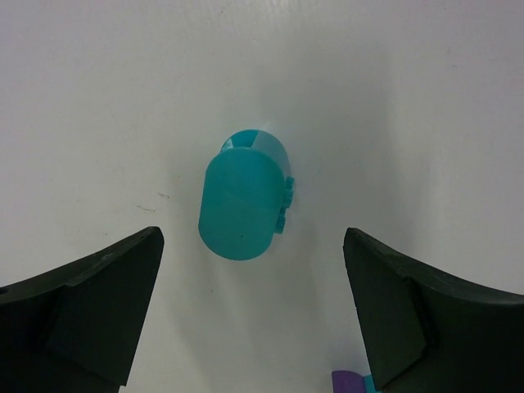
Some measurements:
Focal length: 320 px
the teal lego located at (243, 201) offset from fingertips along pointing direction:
12 millimetres
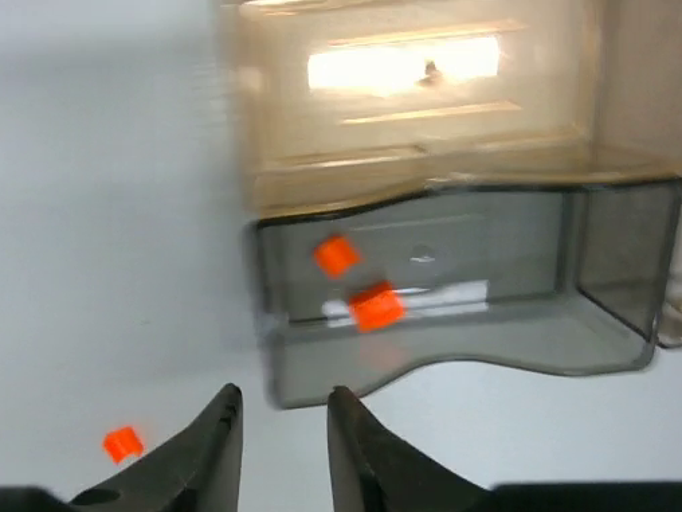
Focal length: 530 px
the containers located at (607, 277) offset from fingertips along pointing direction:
88 millimetres
